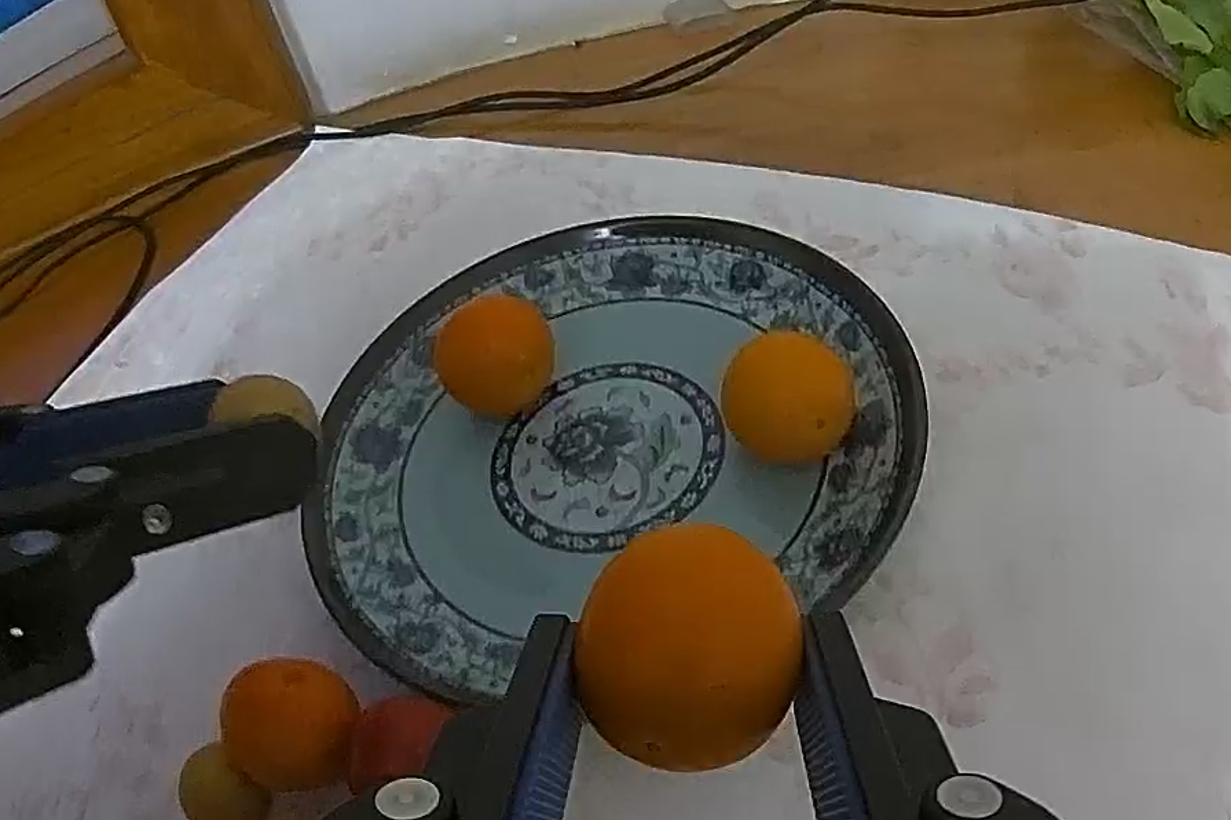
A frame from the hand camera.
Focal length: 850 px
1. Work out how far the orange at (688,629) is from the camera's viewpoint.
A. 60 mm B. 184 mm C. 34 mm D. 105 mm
D.
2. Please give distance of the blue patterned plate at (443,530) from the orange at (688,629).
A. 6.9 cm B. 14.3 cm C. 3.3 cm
B.
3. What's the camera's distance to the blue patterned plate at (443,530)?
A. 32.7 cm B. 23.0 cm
B.
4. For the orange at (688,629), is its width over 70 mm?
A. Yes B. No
B.
